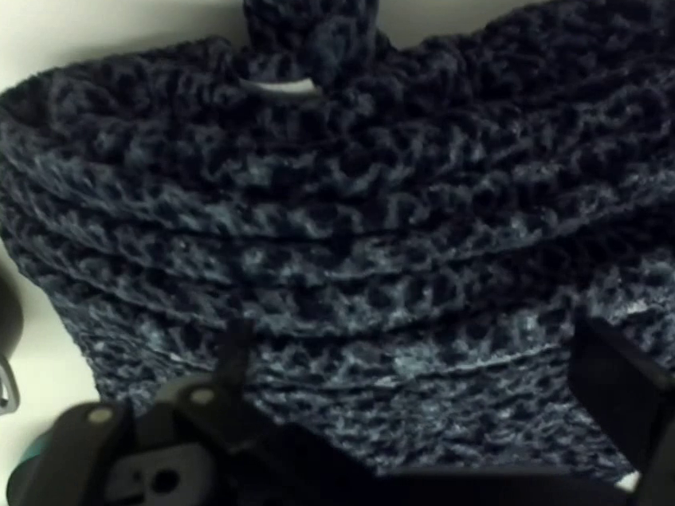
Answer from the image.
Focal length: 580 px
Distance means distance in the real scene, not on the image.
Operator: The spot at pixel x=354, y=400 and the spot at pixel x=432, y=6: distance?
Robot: 21.0 centimeters
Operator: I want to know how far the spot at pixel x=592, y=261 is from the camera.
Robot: 22.1 centimeters
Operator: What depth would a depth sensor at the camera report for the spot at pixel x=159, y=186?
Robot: 19.6 centimeters
